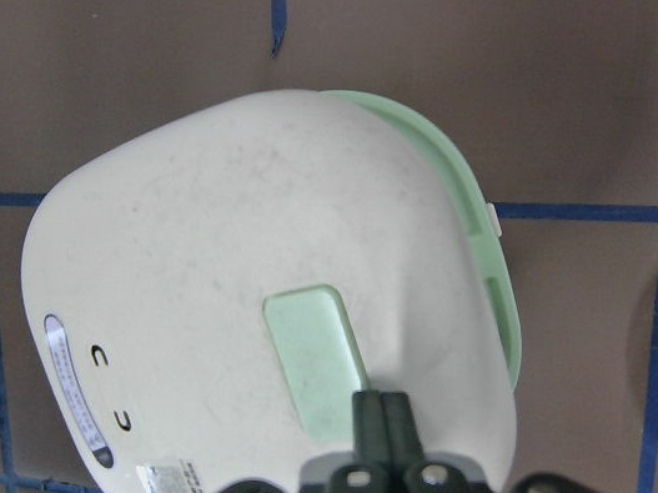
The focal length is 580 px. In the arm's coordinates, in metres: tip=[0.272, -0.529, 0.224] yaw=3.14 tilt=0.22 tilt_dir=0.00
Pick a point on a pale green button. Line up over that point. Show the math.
Pale green button: at (317, 357)
Spot straight below the gripper: (430, 273)
Gap right in the picture ~ -0.024 m
Gap up in the picture ~ 0.012 m (measured in the arm's xy plane; from this camera angle, the point appears below the landing spot)
Picture right, in the arm's axes = (cos(yaw), sin(yaw)) = (cos(3.14), sin(3.14)) = (-1.000, 0.002)
Picture up, in the arm's axes = (-sin(yaw), cos(yaw)) = (-0.002, -1.000)
Move = gap right * picture right + gap up * picture up = -0.024 * (-1.000, 0.002) + 0.012 * (-0.002, -1.000) = (0.024, -0.012) m
Target = tip + move = (0.272, -0.529) + (0.024, -0.012) = (0.296, -0.541) m
Length of the move = sqrt(0.024**2 + (-0.012)**2) = 0.027 m
Lined up before moving (within 0.02 m)? 0.027 >= 0.02, so no
